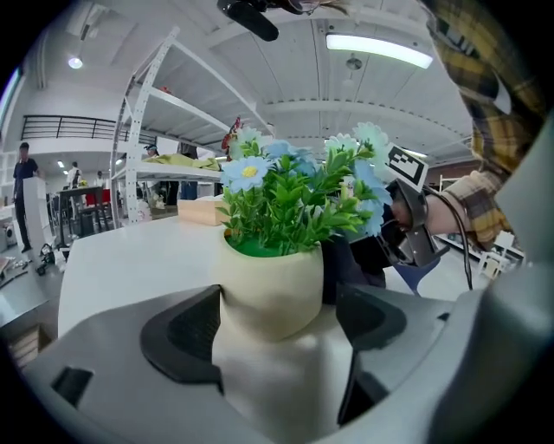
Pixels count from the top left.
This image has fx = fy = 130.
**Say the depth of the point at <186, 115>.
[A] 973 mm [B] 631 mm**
[B]

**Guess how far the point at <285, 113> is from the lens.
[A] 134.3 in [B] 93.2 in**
[B]

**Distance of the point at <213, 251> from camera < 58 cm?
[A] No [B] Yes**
[B]

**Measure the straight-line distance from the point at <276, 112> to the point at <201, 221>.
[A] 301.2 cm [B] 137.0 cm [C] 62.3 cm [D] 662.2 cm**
[A]

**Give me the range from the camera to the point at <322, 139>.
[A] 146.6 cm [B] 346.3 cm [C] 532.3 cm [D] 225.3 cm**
[B]

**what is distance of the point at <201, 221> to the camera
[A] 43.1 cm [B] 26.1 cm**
[A]

